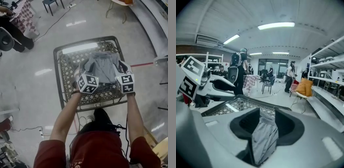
Which has the larger distance to the camera, the spot at pixel <272, 48> or the spot at pixel <281, 42>? Answer: spot at pixel <272, 48>
Taking 2 metres as the threshold, is the spot at pixel <294, 59> beyond it from the camera? Return a boolean. Answer: True
Could you check if the spot at pixel <299, 98> is closer to the camera than 0.88 metres? Return a boolean. Answer: False
Depth-wise, the spot at pixel <298, 93> or the spot at pixel <286, 91>: which comes first? Answer: spot at pixel <298, 93>
Find the depth of the spot at pixel <243, 99>. Use m. A rough figure will do. Digits only. Answer: 0.6
Let me check the distance from the spot at pixel <299, 98> to the spot at pixel <281, 42>. Use m. A rough figure will do. Digits only. Answer: 3.4
